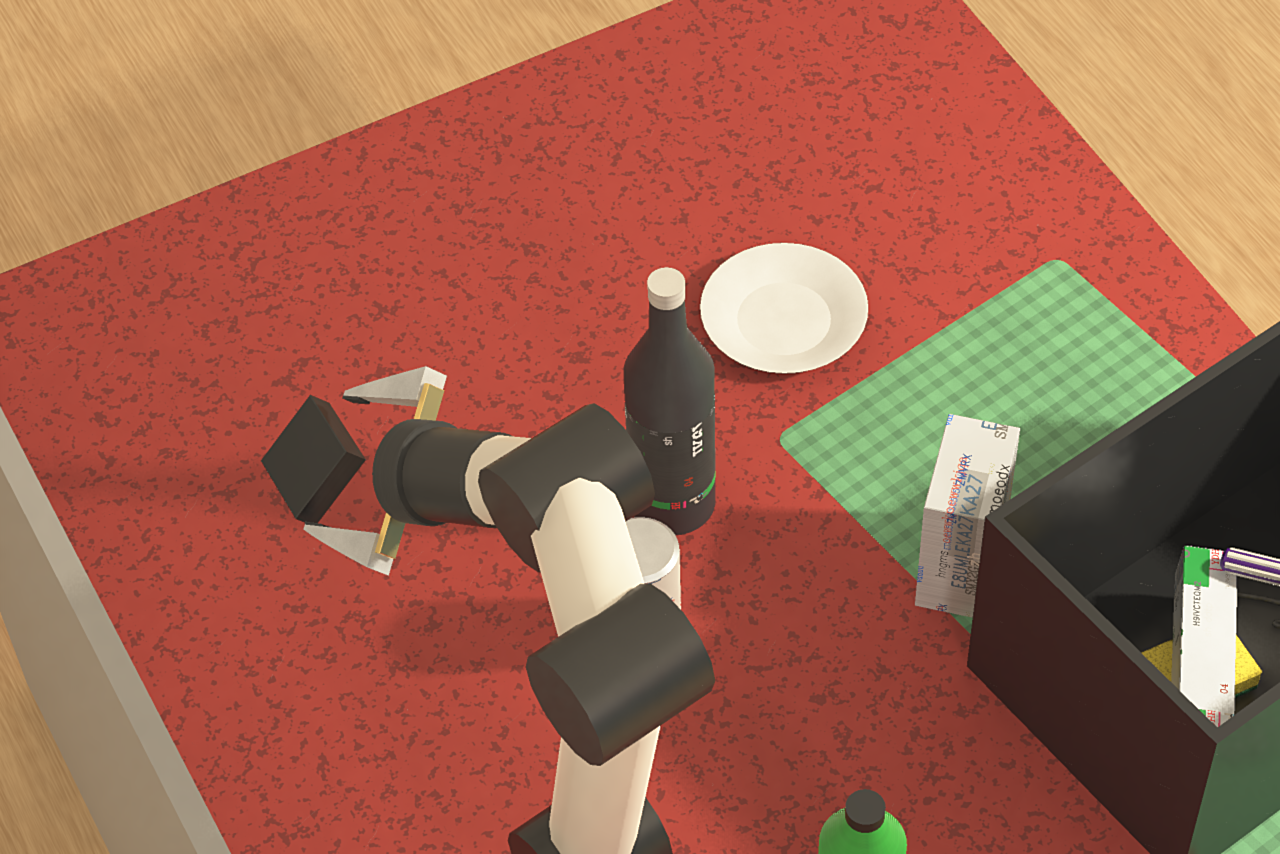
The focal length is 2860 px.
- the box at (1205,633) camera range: 2.34 metres.
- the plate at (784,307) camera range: 2.65 metres.
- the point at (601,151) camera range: 2.78 metres.
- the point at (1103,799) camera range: 2.32 metres.
